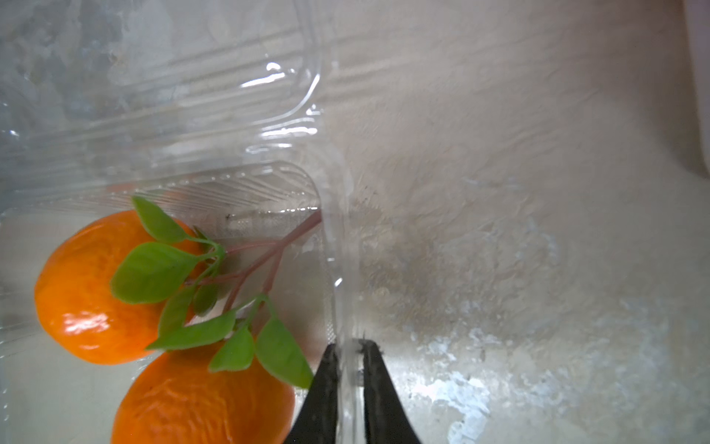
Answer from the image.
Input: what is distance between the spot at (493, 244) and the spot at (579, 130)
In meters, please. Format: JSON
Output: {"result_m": 0.058}
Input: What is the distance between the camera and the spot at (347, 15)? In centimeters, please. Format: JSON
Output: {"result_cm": 12.9}
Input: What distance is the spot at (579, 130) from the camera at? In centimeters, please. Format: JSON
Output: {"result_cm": 10.9}
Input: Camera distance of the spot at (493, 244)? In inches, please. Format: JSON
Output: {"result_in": 4.6}
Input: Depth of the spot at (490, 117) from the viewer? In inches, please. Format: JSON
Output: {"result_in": 4.6}
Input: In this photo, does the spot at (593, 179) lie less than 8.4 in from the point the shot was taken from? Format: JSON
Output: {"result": true}
